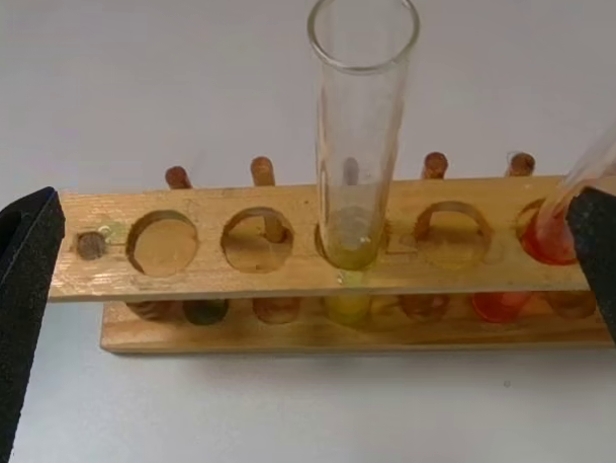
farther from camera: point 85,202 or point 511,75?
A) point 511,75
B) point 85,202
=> A)
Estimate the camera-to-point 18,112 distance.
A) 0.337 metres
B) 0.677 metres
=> A)
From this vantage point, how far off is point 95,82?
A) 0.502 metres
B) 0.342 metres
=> B)
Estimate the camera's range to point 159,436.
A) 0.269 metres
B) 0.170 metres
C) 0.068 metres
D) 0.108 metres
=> A)
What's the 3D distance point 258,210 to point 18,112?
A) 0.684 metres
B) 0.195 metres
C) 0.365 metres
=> B)
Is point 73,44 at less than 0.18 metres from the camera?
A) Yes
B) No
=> B)
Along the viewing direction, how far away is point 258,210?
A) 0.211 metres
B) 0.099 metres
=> A)
